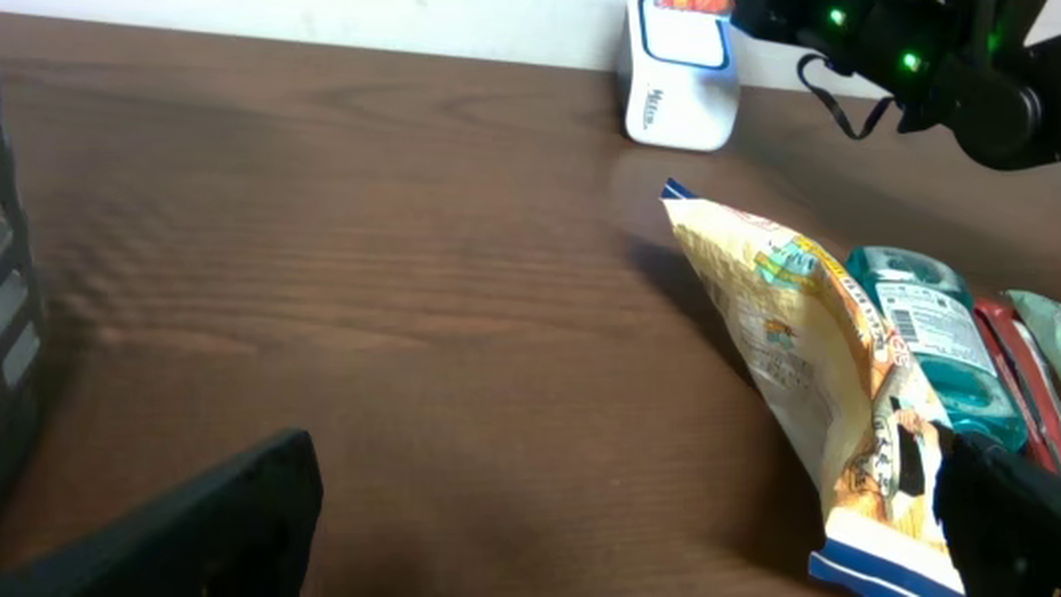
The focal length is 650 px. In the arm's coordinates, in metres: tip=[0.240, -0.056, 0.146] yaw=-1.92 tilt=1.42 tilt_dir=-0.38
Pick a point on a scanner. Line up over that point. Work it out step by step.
Scanner: pixel (680, 78)
Spot straight below the gripper: below the picture
Offset right in the picture ≈ 0.063 m
Offset up in the picture ≈ 0.416 m
Picture right, in the arm's axes = (cos(yaw), sin(yaw)) = (cos(-1.92), sin(-1.92)) = (-0.342, -0.940)
Picture up, in the arm's axes = (-sin(yaw), cos(yaw)) = (0.940, -0.342)
Move = offset right · picture right + offset up · picture up = 0.063 · (-0.342, -0.940) + 0.416 · (0.940, -0.342) = (0.369, -0.201) m
New position = tip + move = (0.240, -0.056) + (0.369, -0.201) = (0.609, -0.257) m
Length of the move = √(0.369² + (-0.201)²) = 0.420 m
Lined up to begin with (within 0.02 m)? 0.420 ≥ 0.02, so no
